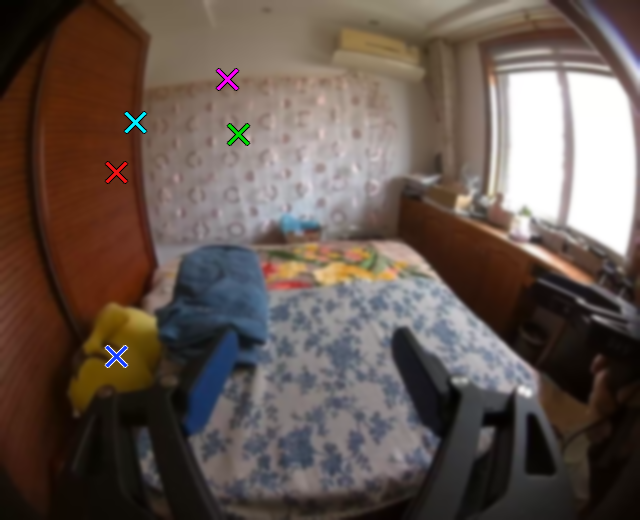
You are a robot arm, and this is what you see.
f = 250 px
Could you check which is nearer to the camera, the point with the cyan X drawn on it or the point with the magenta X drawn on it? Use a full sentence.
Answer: Out of the point with the cyan X drawn on it and the point with the magenta X drawn on it, closest to the camera is the point with the cyan X drawn on it.
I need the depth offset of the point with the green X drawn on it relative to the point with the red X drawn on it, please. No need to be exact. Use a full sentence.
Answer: In this image, the point with the green X drawn on it is behind the point with the red X drawn on it by roughly 973 mm.
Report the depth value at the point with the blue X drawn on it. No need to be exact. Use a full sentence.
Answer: The point with the blue X drawn on it has a depth from the camera of 411 mm.
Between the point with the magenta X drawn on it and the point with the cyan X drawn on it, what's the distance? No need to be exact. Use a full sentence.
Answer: The Euclidean distance from the point with the magenta X drawn on it to the point with the cyan X drawn on it measures 1076 mm.
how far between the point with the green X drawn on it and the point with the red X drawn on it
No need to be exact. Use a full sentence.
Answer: distance from the point with the green X drawn on it to the point with the red X drawn on it is roughly 1203 mm
